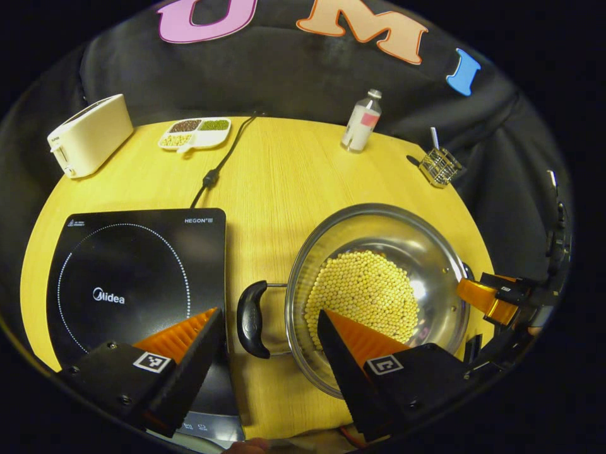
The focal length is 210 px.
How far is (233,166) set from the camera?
33.9 centimetres

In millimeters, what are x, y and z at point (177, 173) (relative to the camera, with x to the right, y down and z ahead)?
(-222, -113, 301)

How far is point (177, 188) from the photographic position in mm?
281

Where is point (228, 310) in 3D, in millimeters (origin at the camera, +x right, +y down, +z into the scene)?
(-81, 108, 199)

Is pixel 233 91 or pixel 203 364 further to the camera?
pixel 233 91

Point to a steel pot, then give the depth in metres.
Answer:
[424,252], 0.247 metres

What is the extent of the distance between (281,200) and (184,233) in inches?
6.56

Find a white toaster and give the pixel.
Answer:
[89, 135]

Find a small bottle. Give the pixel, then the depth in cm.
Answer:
(361,120), 37.4 cm

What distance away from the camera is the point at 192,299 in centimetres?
15.6

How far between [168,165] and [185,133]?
4.64 inches

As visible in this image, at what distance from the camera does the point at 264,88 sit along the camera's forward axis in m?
0.375

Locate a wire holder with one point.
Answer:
(440,165)

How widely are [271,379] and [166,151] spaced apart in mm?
488

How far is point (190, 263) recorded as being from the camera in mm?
175

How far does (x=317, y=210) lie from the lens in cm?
32.0

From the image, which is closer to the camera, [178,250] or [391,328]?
[178,250]

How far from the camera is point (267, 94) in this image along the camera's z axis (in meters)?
0.394

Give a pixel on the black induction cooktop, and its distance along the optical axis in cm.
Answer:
(134, 271), 14.9 cm

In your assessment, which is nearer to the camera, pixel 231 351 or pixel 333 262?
pixel 231 351

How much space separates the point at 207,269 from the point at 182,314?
0.190 ft

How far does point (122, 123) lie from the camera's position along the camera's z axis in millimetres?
279
